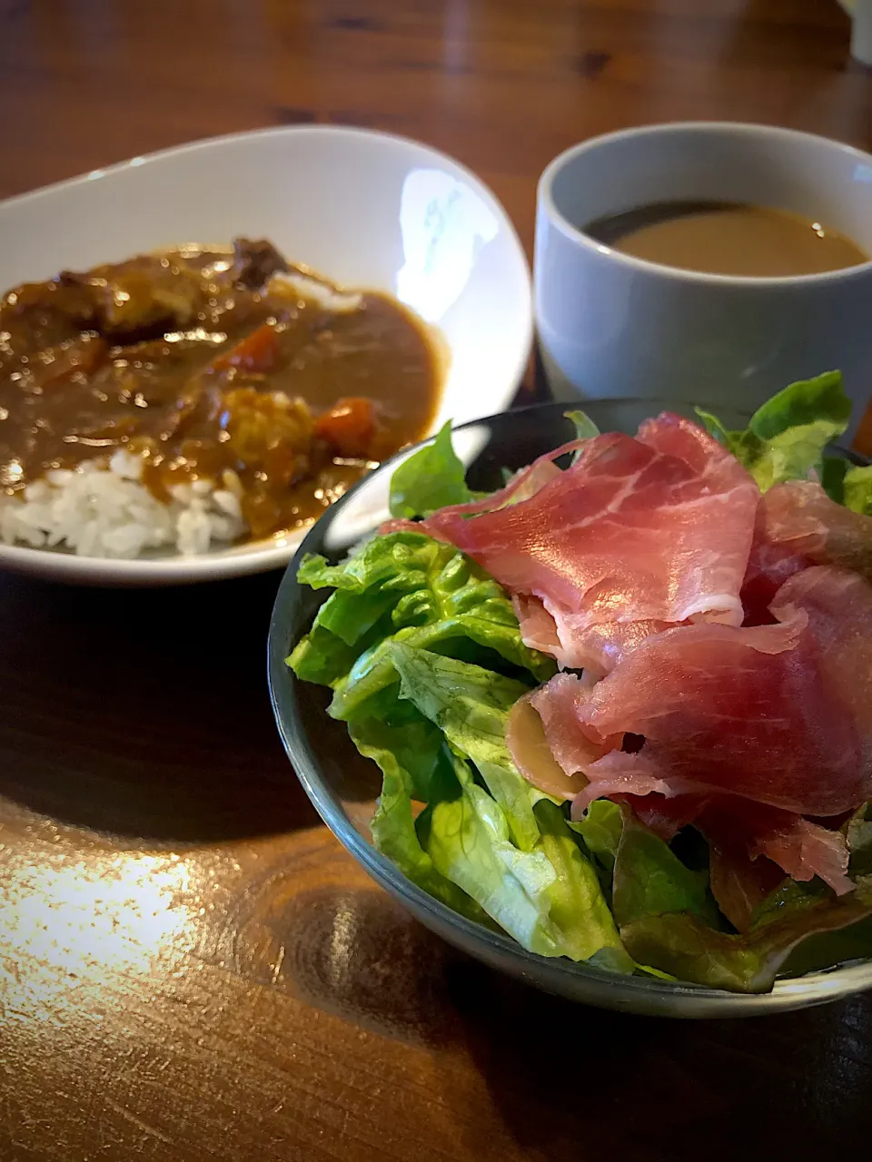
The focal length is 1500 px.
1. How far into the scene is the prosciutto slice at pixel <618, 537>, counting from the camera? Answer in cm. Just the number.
32.0
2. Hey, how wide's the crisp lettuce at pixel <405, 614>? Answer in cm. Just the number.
4.6
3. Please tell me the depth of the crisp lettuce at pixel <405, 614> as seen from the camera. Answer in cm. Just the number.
32.9
